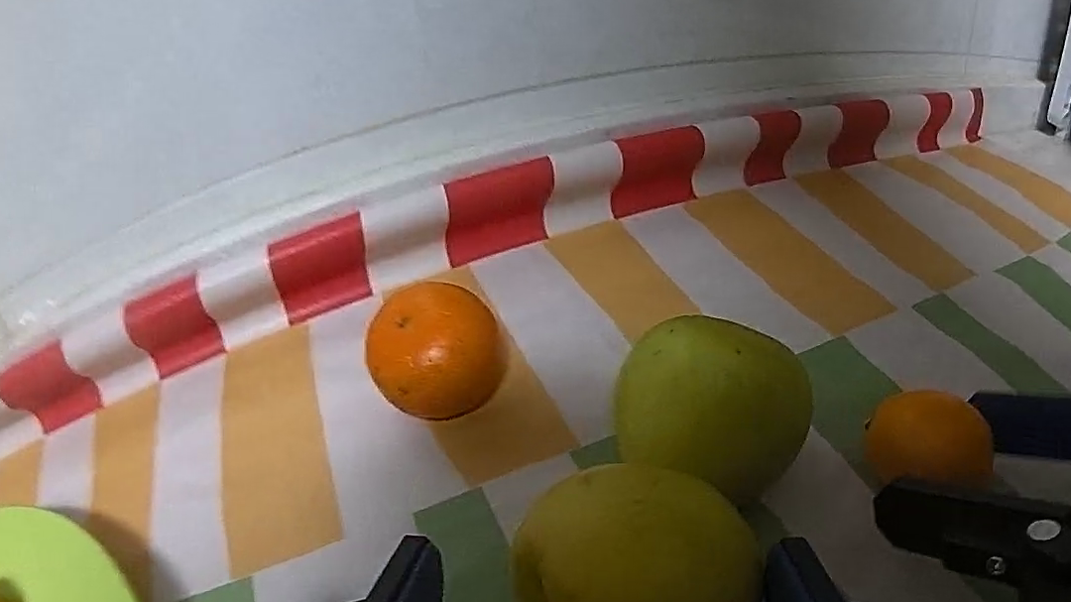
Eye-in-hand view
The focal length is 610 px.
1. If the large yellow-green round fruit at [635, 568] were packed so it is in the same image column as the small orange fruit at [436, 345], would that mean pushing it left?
yes
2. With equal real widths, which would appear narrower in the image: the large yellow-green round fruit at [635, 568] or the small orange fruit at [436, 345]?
the small orange fruit
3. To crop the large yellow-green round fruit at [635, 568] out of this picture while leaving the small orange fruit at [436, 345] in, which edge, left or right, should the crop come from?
right
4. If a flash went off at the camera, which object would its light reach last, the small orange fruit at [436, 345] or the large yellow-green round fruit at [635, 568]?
the small orange fruit
